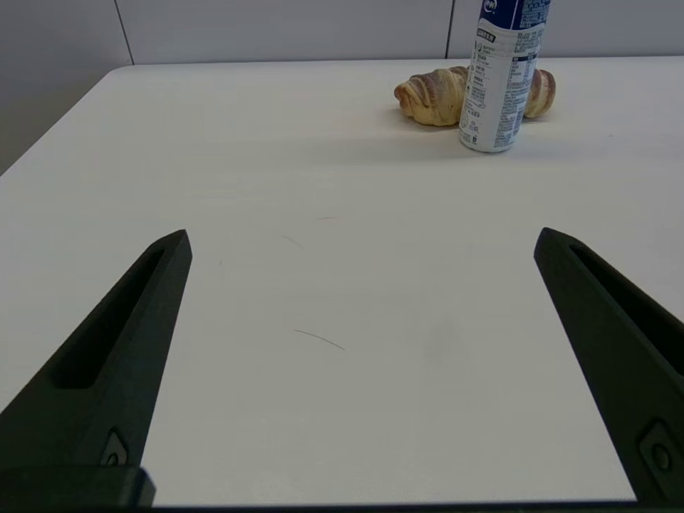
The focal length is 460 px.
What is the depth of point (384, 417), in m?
0.212
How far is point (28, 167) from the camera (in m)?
0.398
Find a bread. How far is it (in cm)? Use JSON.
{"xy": [430, 93], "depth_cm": 41.1}
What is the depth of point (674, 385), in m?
0.071
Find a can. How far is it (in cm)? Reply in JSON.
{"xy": [513, 73], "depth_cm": 34.7}
